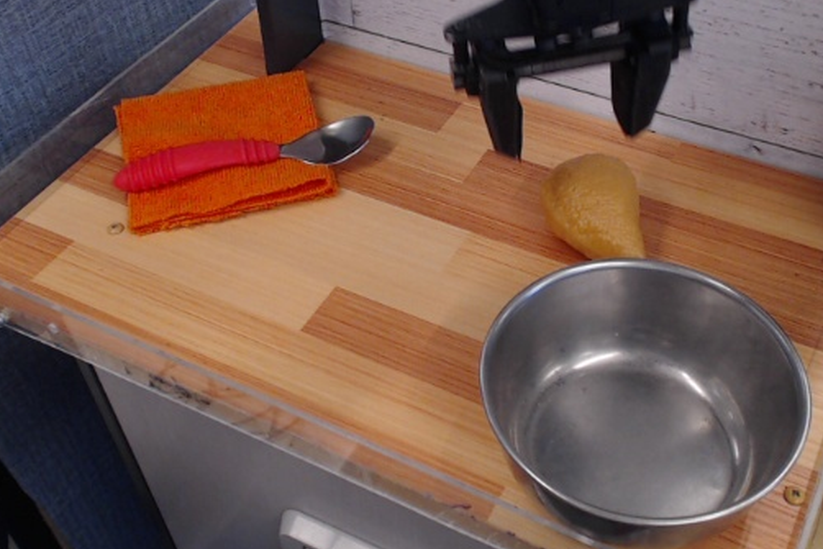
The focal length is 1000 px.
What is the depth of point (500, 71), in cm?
39.8
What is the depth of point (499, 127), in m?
0.418
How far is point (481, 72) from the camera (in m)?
0.403
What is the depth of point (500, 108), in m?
0.410
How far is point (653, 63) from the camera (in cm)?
40.9
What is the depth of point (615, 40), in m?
0.412
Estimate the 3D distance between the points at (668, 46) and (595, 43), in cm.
2.9
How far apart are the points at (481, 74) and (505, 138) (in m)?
0.033
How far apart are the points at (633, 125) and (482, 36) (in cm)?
8.6
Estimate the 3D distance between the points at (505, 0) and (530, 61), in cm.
2.6
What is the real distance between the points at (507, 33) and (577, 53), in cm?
3.6
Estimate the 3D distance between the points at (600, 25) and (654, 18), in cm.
3.0
